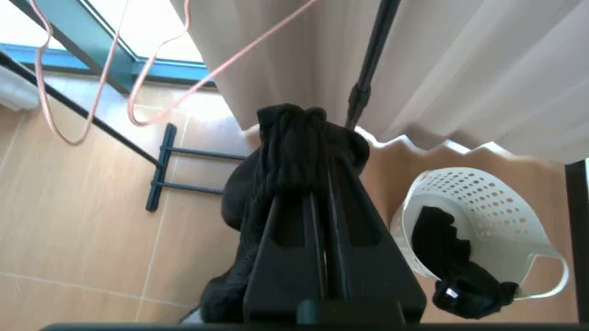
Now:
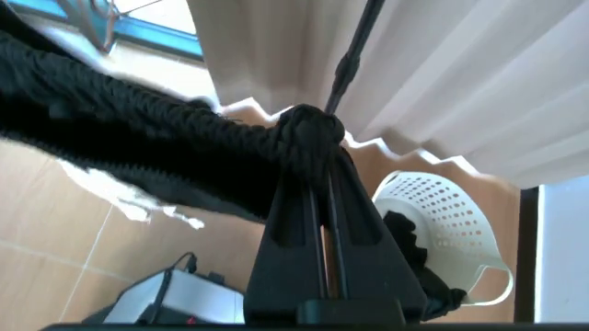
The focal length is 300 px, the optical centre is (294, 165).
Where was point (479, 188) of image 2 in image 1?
[517, 171]
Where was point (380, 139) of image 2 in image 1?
[404, 136]
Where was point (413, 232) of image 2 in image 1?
[452, 224]
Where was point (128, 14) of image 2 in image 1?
[144, 57]
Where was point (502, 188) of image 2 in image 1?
[543, 167]
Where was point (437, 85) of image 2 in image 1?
[455, 79]
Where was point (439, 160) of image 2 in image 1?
[469, 149]
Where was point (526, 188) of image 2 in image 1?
[571, 162]
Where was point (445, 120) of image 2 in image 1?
[470, 111]
